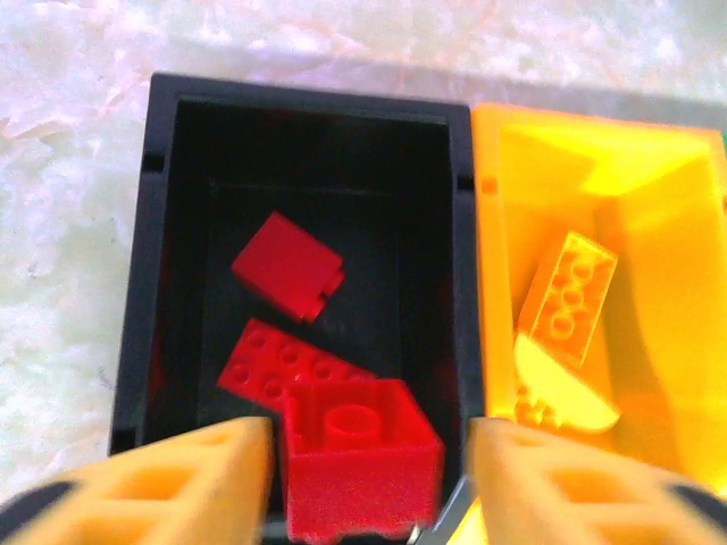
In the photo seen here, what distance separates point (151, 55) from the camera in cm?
24.0

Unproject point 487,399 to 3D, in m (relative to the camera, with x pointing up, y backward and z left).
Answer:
(-0.044, -0.156, -0.044)

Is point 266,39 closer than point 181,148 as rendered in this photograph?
No

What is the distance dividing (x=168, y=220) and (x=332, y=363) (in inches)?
3.69

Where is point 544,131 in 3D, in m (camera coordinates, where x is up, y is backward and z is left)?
(0.058, -0.182, -0.074)

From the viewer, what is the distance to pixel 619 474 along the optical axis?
0.07 metres

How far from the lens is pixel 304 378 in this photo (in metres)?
0.20

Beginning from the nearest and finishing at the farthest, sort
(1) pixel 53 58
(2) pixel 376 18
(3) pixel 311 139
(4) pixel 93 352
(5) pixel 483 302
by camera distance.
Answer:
(5) pixel 483 302 → (3) pixel 311 139 → (4) pixel 93 352 → (1) pixel 53 58 → (2) pixel 376 18

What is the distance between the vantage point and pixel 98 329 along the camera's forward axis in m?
0.21

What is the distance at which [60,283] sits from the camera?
0.690 feet

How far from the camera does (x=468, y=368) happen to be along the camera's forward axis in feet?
0.52

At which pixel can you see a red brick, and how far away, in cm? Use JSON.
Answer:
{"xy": [360, 447], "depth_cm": 9.1}

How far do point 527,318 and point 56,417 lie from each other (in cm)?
22.9

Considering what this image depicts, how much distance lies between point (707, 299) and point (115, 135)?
11.53 inches

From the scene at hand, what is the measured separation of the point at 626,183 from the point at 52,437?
30.1 centimetres

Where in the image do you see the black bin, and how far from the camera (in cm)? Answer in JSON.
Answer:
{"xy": [134, 284], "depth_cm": 14.3}

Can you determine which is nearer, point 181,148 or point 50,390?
point 181,148

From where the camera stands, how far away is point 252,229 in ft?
0.75

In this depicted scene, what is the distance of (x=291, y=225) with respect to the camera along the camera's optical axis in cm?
20.1
